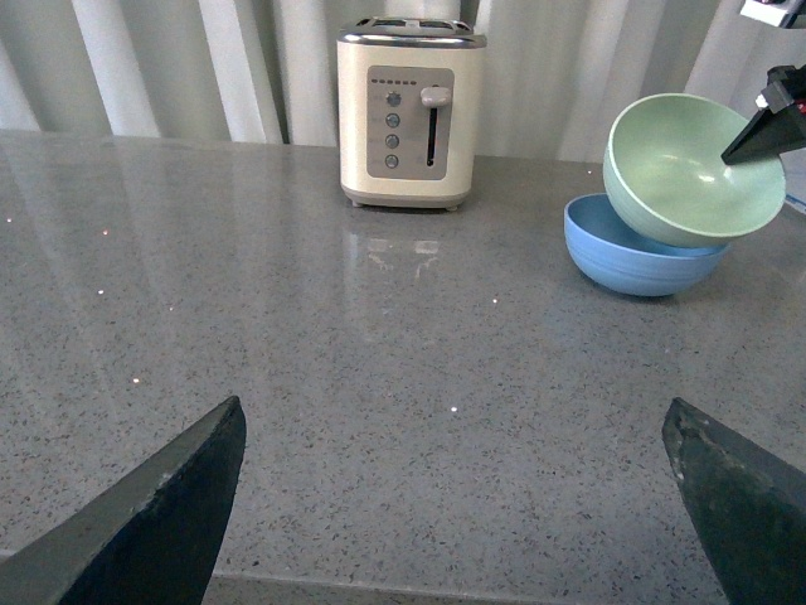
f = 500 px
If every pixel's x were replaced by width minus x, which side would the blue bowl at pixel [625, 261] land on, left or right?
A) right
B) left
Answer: B
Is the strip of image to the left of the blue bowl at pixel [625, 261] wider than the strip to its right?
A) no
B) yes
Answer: B
